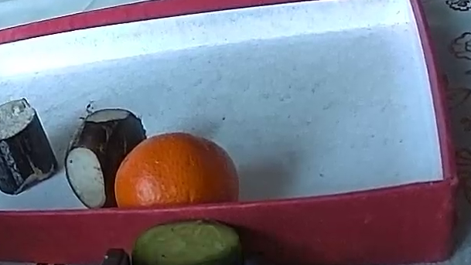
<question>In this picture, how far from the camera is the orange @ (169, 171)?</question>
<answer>Looks like 191 millimetres.</answer>
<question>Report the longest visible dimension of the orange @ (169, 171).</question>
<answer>It measures roughly 41 millimetres.</answer>
